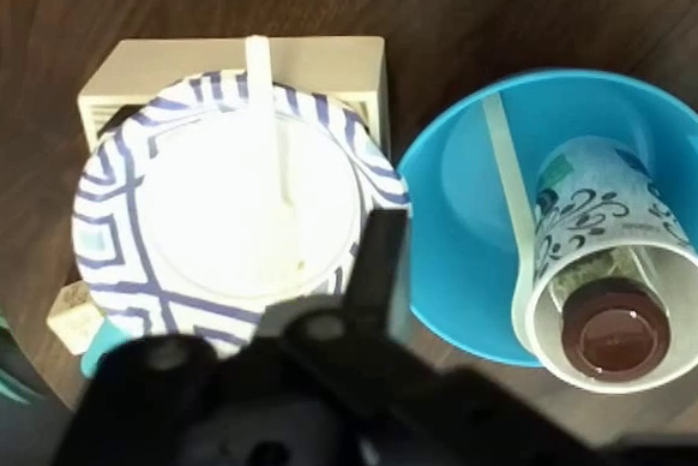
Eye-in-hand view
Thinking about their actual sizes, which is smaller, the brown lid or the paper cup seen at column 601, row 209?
brown lid

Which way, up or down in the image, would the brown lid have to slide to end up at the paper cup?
up

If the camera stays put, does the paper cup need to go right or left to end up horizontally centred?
left

